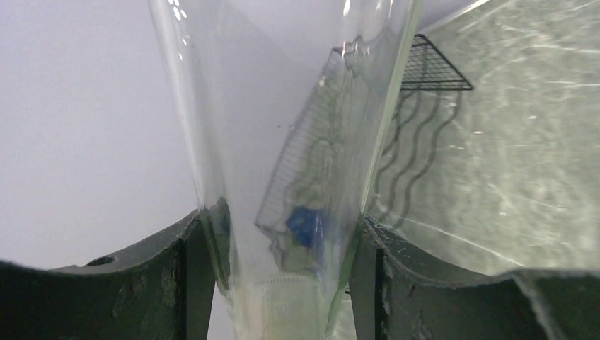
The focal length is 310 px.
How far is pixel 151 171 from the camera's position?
1.865 feet

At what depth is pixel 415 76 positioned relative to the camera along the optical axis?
58.9 centimetres

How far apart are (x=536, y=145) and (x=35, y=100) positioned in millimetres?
731

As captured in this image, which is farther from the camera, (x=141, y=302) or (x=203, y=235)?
(x=203, y=235)

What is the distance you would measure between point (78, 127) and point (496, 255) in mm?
654

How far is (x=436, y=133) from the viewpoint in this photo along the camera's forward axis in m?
0.501

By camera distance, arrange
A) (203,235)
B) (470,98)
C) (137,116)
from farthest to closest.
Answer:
(137,116) > (470,98) > (203,235)

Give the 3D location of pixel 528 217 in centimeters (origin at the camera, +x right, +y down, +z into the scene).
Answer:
(27.1, 5.3, 35.6)

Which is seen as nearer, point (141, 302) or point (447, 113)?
point (141, 302)

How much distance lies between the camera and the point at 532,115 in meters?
0.396

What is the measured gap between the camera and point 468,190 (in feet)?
1.393

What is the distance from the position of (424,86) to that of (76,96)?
615 millimetres

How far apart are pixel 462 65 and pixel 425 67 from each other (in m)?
0.075

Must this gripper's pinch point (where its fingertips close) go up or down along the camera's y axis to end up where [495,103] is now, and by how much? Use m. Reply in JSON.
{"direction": "up", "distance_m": 0.118}

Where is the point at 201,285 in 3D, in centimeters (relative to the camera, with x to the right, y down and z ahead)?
(-3.3, 3.8, 10.3)

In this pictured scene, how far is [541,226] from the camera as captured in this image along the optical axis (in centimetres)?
34.3

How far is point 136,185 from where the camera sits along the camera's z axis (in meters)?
0.550

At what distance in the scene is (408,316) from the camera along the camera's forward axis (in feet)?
0.200

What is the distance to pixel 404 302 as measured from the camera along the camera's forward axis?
63mm

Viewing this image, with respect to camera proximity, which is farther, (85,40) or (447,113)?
(85,40)

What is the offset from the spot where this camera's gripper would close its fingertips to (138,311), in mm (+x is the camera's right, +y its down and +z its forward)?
(-27, 11, -87)

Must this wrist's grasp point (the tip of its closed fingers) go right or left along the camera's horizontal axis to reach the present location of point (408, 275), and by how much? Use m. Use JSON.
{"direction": "right", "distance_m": 0.030}

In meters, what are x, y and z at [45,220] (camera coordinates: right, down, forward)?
(-0.391, 0.075, 0.466)

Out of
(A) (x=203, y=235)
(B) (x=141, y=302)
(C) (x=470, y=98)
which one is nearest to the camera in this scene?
(B) (x=141, y=302)

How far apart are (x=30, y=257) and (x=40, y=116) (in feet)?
0.717

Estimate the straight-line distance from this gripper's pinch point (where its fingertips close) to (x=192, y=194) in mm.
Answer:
504
